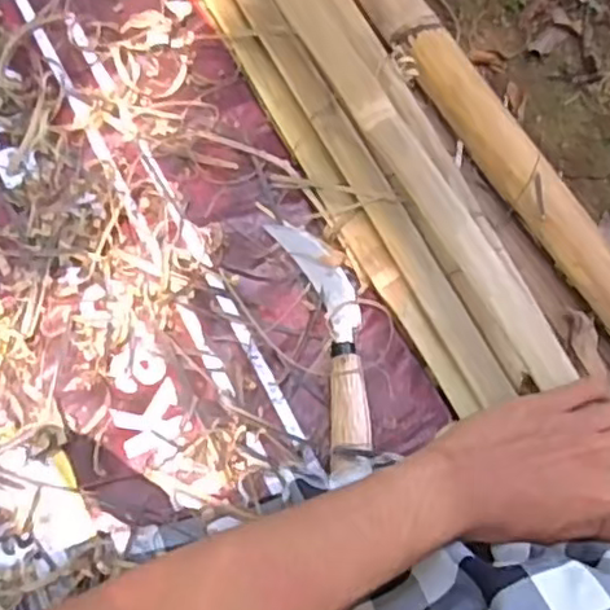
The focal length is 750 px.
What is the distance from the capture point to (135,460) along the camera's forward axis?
0.498 metres

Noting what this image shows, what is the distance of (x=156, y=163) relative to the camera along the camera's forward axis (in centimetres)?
59.3

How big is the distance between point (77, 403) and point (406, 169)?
0.279 meters

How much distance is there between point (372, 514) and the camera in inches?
14.27

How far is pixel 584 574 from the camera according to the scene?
0.361 metres

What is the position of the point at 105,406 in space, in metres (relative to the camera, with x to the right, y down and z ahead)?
(-0.138, 0.071, 0.522)

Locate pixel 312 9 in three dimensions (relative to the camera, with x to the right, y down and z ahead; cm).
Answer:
(0.7, -22.4, 58.2)

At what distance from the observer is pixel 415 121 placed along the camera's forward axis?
58.2cm

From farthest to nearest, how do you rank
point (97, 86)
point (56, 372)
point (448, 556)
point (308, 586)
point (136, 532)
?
point (97, 86)
point (56, 372)
point (136, 532)
point (448, 556)
point (308, 586)

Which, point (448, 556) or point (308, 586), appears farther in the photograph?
point (448, 556)

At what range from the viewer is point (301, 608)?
31.8 cm

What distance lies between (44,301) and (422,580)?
0.329 m

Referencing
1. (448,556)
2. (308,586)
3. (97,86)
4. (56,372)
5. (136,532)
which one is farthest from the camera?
(97,86)

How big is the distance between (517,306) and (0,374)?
0.357 m

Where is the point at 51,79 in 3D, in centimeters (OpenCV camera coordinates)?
(-20.0, -17.7, 60.9)

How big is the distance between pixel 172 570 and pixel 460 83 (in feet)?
1.463

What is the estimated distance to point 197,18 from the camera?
0.636 m

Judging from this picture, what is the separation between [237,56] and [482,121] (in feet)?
0.666

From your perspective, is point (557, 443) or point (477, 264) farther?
point (477, 264)

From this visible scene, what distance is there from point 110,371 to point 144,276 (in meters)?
0.076

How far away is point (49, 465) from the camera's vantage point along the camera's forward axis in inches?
19.97

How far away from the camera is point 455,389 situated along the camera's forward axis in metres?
0.502
